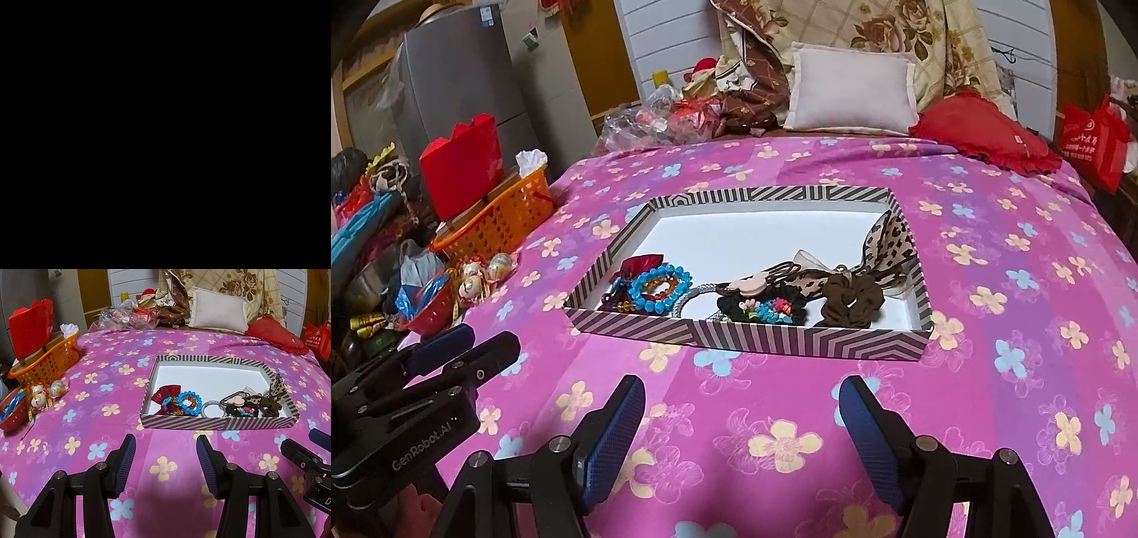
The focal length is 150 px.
Q: Please identify which of the pink sheet at pixel (76,399) and the spot at (57,476) is nearest the camera.
A: The spot at (57,476).
Q: Say whether the spot at (209,389) is located less than 20 cm from the camera that shot this. Answer yes or no.
A: No.
Q: How far does the spot at (232,309) lie from the point of view of this shot, in centimeters?
A: About 78.1 cm.
Q: does the spot at (213,447) sit closer to the lens than the spot at (259,369) does
Answer yes or no.
A: Yes.
Q: Which object has the greater depth, the spot at (137,509) or the spot at (74,472)?
A: The spot at (74,472).
